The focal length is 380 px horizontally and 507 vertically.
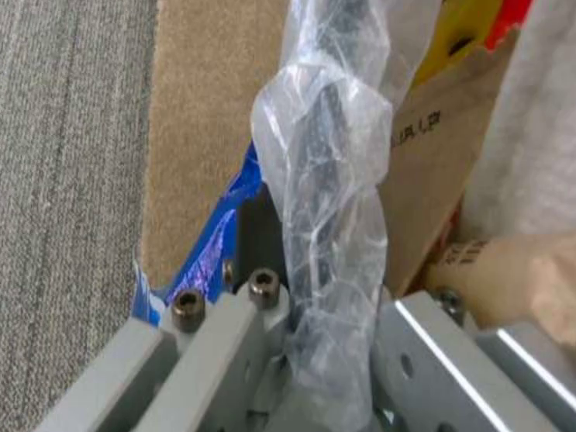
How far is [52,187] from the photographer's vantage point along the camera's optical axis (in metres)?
0.390

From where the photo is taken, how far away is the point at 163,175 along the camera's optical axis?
409 mm

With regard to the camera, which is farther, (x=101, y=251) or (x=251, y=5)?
(x=251, y=5)

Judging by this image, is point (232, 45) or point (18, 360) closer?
point (18, 360)

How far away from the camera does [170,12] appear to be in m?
0.462

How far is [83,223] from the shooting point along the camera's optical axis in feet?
1.269

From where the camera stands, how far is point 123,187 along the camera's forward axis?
15.88 inches

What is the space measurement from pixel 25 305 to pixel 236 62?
0.307m

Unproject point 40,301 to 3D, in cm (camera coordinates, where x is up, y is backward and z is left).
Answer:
(-6.5, -36.1, 24.9)

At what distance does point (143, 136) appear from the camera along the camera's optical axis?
0.421 meters

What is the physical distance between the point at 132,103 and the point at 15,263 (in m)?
0.179

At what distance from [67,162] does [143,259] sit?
12.5cm

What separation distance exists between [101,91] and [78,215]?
0.383 ft

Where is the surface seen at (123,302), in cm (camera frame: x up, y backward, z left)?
(-6.6, -37.4, 16.7)

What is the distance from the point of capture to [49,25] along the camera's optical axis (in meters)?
0.431

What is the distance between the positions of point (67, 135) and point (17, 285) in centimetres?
13.2

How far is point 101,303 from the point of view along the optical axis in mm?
371

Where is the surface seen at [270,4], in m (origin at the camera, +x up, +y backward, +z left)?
(0.208, -0.488, 0.023)

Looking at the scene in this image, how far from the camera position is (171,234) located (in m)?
0.396

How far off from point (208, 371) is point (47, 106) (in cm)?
44.2
